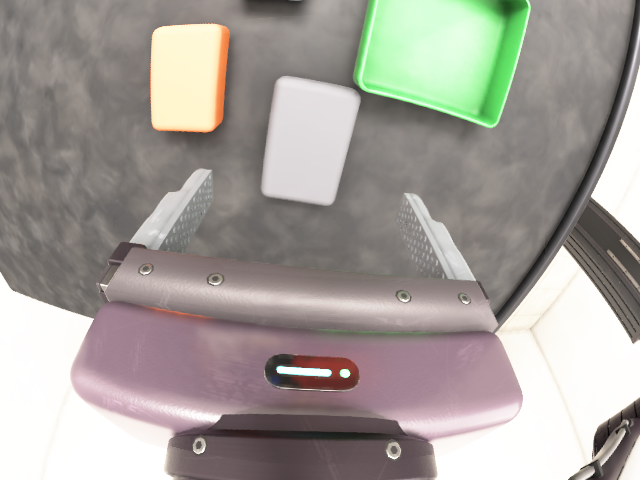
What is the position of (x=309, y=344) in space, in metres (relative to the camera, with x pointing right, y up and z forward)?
(-0.002, -0.022, 0.059)

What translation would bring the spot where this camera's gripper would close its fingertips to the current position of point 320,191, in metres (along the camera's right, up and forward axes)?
(0.008, 0.017, 0.091)

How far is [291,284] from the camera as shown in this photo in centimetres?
7.3

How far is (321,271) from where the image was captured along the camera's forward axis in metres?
0.079

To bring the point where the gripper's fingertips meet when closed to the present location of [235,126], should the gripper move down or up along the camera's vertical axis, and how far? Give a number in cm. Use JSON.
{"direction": "up", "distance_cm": 7.7}

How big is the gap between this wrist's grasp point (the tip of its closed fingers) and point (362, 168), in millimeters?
124

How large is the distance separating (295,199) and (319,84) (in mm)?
104

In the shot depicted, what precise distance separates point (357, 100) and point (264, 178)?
0.104 m

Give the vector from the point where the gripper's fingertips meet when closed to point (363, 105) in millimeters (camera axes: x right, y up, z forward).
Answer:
(45, 92, 68)

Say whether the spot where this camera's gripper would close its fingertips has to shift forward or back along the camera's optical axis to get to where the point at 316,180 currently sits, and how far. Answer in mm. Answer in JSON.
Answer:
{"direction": "forward", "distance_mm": 84}

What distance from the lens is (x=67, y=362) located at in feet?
3.367

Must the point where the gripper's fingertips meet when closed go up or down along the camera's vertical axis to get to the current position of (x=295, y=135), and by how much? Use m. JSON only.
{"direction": "up", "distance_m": 0.058}

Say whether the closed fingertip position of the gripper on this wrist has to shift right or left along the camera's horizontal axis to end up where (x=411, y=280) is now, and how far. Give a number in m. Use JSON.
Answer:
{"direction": "right", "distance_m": 0.034}

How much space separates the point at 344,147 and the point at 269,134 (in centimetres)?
6.3

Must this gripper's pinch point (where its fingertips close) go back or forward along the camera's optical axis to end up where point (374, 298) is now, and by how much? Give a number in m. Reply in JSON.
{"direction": "back", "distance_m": 0.088}

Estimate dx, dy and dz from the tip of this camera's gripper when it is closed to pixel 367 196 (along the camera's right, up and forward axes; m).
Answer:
(0.055, 0.018, 0.125)

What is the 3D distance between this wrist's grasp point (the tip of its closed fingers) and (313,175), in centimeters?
8.6

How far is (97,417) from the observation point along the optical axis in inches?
37.52

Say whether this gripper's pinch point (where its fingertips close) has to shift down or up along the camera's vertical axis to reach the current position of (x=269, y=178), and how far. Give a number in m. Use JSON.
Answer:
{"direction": "up", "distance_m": 0.028}

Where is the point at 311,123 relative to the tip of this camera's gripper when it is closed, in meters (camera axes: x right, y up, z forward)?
(0.000, 0.067, 0.053)
